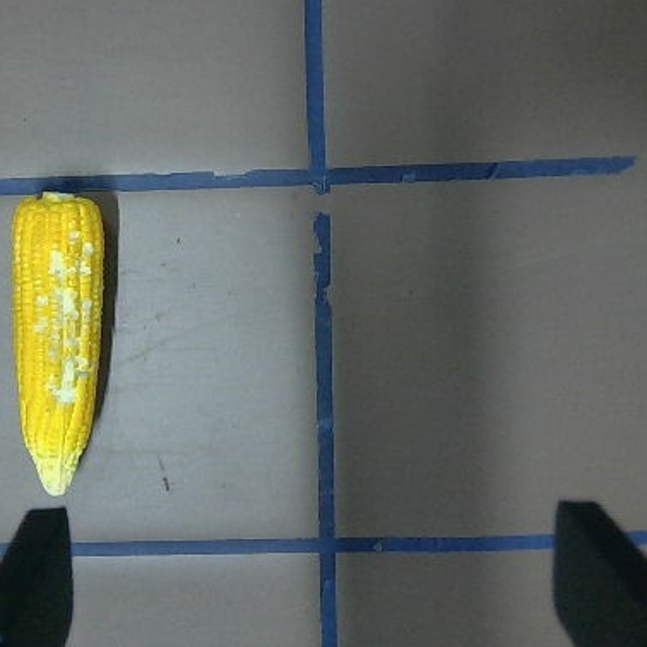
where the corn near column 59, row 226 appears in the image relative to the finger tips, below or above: above
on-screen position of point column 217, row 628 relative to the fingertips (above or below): below
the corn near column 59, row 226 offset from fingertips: left: 5 in, up: 1 in, forward: 11 in
